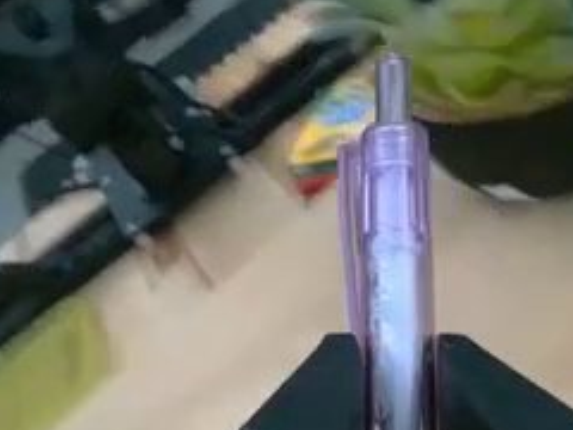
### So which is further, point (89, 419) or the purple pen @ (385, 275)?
Point (89, 419).

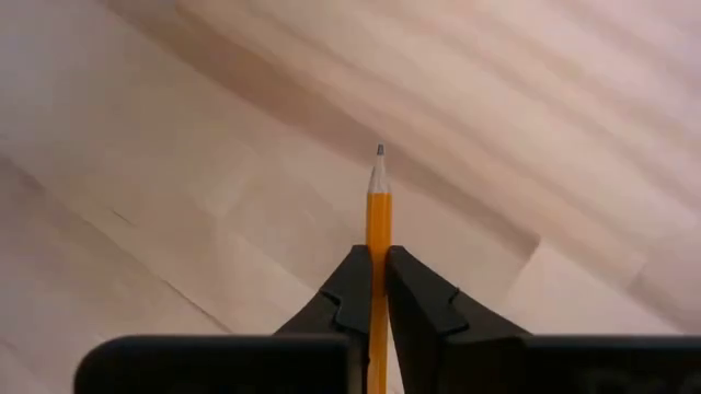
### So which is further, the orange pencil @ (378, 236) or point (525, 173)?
Point (525, 173).

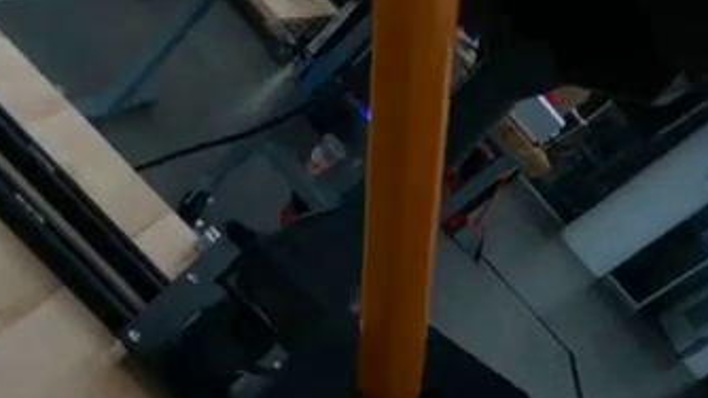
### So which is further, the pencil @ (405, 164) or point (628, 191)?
Point (628, 191).

